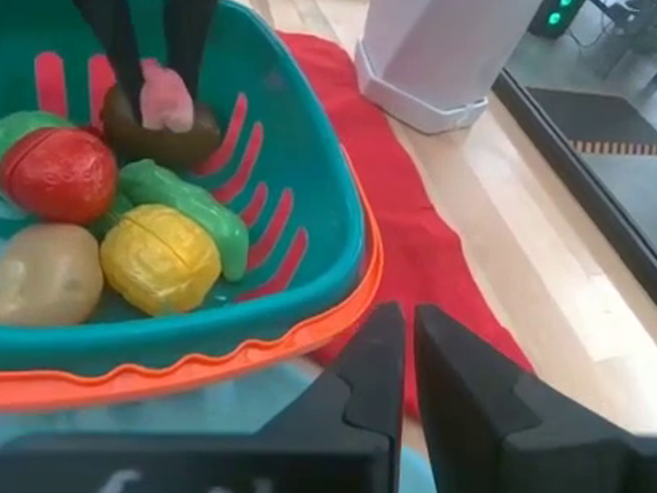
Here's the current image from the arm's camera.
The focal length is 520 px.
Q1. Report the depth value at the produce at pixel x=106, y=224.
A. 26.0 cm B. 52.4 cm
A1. A

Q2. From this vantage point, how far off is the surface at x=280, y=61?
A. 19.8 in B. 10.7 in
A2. B

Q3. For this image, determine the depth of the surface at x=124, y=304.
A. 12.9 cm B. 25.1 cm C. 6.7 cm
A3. B

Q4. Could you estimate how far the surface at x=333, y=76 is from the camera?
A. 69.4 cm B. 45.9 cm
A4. B

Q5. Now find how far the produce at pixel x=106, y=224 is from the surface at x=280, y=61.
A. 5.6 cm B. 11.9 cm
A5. B

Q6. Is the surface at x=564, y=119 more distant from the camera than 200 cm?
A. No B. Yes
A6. B

